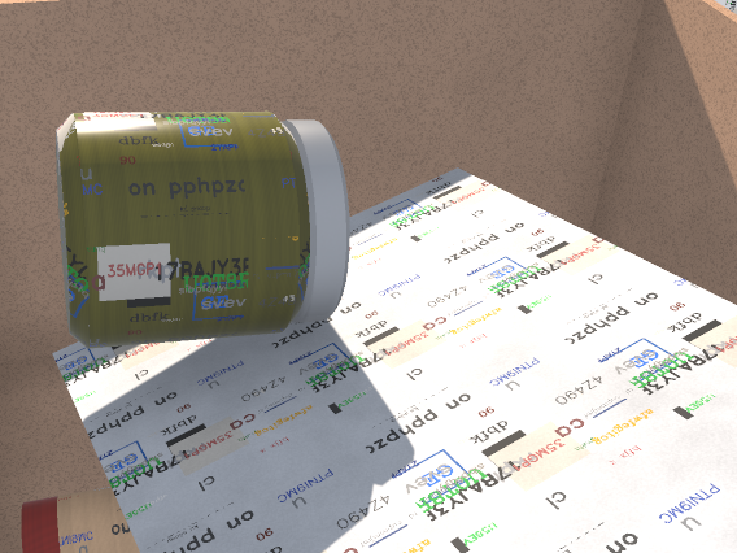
Prompt: I wonder if the jar at (x=199, y=225) is further away from the camera than the spot at pixel (x=4, y=314).
Response: Nope

Prompt: Distance of the spot at pixel (x=658, y=155) from the lens (cm)?
Response: 55.2

Prompt: Farther one, the spot at pixel (x=724, y=377) or the spot at pixel (x=8, y=538)?
Response: spot at pixel (x=8, y=538)

Prompt: please estimate depth for the spot at pixel (x=254, y=362)
Answer in cm.
Response: 36.5

Prompt: The spot at pixel (x=400, y=493) or the spot at pixel (x=264, y=351): which one is nearer the camera?
Response: spot at pixel (x=400, y=493)

